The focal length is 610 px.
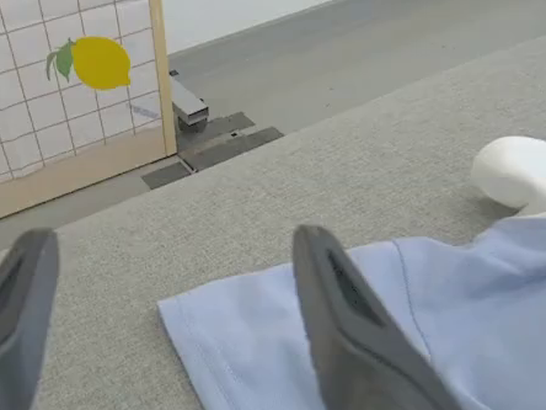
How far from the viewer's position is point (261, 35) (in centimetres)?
124.6

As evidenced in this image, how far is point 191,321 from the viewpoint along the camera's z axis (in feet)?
0.906

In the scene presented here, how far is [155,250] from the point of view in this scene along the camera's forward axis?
330mm

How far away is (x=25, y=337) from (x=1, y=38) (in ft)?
2.348

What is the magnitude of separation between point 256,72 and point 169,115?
1.029 feet

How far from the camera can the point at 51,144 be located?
81.8cm

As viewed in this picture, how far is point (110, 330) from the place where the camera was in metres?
0.285

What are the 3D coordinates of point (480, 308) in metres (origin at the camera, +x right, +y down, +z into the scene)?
(0.087, 0.044, 0.278)

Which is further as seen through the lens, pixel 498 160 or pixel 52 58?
pixel 52 58

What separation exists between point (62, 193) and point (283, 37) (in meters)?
0.621

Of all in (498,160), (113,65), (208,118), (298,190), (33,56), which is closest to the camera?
(498,160)

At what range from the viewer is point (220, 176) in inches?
15.32

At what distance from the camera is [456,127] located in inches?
17.09

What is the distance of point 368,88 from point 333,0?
0.228 m

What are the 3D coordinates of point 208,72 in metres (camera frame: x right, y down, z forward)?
(-0.128, -0.263, 1.170)

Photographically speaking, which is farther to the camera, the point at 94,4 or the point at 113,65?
the point at 113,65

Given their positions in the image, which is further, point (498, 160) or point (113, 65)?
point (113, 65)

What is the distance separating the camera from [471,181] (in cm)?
38.2

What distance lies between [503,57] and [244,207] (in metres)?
0.293

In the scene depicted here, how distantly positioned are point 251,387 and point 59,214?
2.217ft

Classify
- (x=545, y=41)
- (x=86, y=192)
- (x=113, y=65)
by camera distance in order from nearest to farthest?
1. (x=545, y=41)
2. (x=113, y=65)
3. (x=86, y=192)

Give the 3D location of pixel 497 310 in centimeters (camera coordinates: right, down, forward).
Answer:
(9.4, 4.5, 27.8)

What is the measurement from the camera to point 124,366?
269 mm
